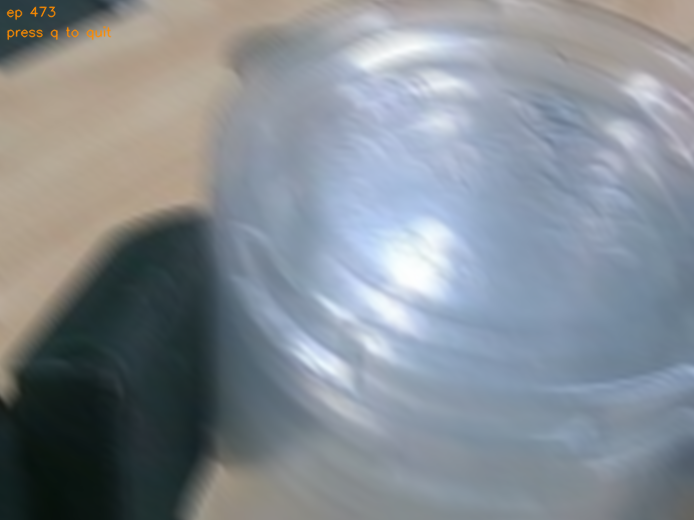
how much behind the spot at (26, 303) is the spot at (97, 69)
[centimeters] From the camera, the spot at (97, 69) is more distant than the spot at (26, 303) by 9.6 centimeters.
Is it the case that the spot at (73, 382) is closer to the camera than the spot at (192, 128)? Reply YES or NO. YES
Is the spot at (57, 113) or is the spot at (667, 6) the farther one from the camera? Measured from the camera, the farther of the spot at (57, 113) and the spot at (667, 6) is the spot at (667, 6).
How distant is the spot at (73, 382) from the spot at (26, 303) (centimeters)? Taking depth into account, the spot at (26, 303) and the spot at (73, 382) are 24.7 centimeters apart.
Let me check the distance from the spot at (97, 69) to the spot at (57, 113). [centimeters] The straight-line distance between the spot at (97, 69) and the spot at (57, 113) is 3.5 centimeters.
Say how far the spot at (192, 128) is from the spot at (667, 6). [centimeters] The spot at (192, 128) and the spot at (667, 6) sit about 26.5 centimeters from each other.
